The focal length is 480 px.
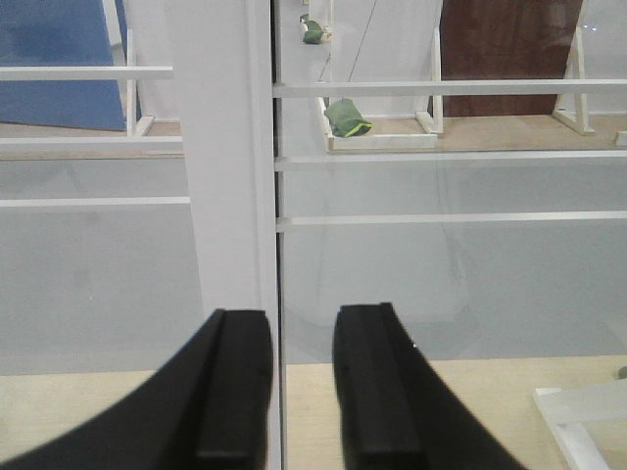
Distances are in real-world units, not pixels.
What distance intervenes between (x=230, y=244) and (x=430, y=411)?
0.396 metres

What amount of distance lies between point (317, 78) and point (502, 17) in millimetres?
154

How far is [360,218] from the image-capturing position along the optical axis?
1.571ft

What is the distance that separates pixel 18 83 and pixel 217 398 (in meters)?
0.430

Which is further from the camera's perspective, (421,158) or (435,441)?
(421,158)

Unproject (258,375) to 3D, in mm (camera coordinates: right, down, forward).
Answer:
(-9, 30, 91)

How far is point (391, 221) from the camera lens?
48.3 cm

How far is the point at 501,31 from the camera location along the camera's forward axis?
1.311 feet

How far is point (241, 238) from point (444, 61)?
23.7 centimetres

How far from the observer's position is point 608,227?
1.645 ft

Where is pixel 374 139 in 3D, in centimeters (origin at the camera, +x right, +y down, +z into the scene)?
(6.3, -6.7, 43.8)

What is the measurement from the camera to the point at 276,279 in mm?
487

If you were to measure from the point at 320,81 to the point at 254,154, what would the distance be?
0.083m

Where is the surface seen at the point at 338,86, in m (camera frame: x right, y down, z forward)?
(0.028, -0.106, 0.407)

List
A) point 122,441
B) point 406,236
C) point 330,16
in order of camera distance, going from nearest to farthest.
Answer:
1. point 122,441
2. point 330,16
3. point 406,236

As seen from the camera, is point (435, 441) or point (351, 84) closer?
point (435, 441)

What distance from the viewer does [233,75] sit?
1.274 feet

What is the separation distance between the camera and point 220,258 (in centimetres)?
46.9

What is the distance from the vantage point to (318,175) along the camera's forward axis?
0.450 m

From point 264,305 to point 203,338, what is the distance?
406mm

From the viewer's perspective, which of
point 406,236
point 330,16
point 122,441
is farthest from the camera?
point 406,236

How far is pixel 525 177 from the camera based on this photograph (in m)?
0.467

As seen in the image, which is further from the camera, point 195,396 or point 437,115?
point 437,115
